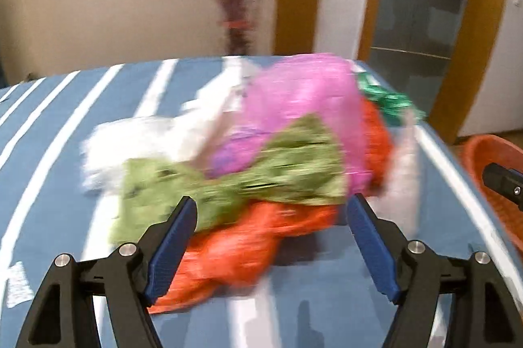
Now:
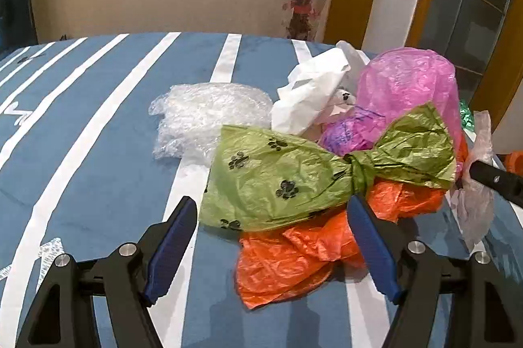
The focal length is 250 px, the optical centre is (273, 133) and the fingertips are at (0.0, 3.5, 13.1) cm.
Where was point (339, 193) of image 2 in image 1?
[209, 217]
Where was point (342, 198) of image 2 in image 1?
[212, 220]
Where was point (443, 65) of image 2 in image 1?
[337, 68]
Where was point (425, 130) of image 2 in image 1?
[306, 143]
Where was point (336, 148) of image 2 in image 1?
[215, 171]
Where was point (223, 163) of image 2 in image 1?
[126, 193]
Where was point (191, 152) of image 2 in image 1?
[108, 184]
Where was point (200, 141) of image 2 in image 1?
[114, 174]
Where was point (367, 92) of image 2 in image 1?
[253, 110]
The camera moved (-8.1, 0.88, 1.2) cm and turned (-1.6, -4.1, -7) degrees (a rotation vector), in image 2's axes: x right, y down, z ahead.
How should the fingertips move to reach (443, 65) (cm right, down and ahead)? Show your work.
In image 1: (337, 68)
Lens distortion: too large to triangulate
Depth ≈ 18.3 cm
Right of the camera ≈ 15.6 cm
Down from the camera ≈ -6.3 cm
Offset = (right, down, depth) - fingertips = (15.6, -6.3, 18.3) - (0.0, 3.5, 13.1) = (15.6, -9.8, 5.2) cm
Is that point where the fingertips would close? no
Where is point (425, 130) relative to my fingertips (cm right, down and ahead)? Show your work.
In image 1: (306, 143)
Lens distortion: too large to triangulate
Depth ≈ 16.9 cm
Right of the camera ≈ 11.9 cm
Down from the camera ≈ -0.3 cm
Offset = (right, down, depth) - fingertips = (11.9, -0.3, 16.9) - (0.0, 3.5, 13.1) = (11.9, -3.8, 3.8) cm
Is that point where the fingertips would close? no
